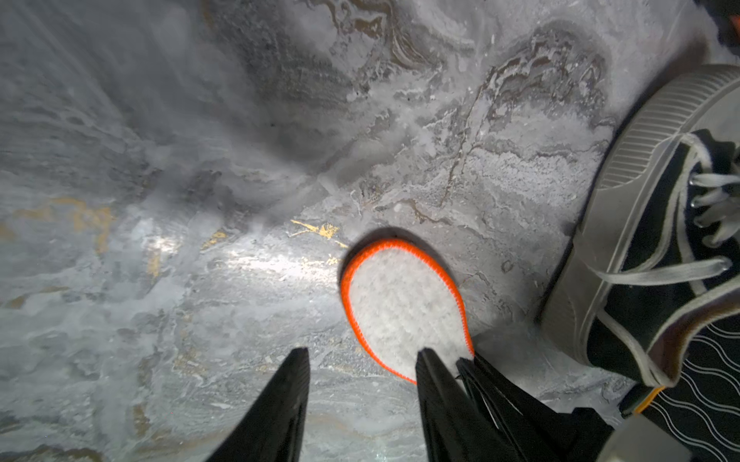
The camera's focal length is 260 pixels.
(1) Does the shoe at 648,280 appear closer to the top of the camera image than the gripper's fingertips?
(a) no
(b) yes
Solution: b
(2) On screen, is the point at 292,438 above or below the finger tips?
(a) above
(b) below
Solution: b
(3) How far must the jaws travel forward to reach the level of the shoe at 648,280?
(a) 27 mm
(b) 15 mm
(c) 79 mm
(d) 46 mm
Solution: c
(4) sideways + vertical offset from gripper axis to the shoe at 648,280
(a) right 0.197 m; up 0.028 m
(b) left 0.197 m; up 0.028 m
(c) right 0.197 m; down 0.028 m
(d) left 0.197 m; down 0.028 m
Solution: c
